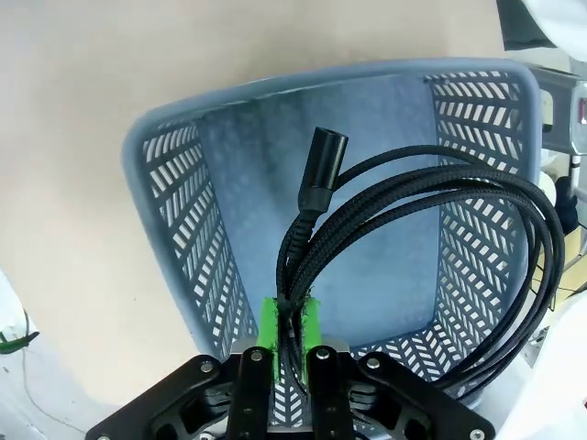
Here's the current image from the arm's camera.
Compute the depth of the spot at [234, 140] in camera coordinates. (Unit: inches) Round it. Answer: 10 inches
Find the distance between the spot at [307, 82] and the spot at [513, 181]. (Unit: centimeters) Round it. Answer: 10 centimeters
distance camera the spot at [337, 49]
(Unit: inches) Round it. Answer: 9 inches
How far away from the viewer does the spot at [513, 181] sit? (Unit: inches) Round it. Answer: 5 inches
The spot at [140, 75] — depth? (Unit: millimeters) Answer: 230 millimeters
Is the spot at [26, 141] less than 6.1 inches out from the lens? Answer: no
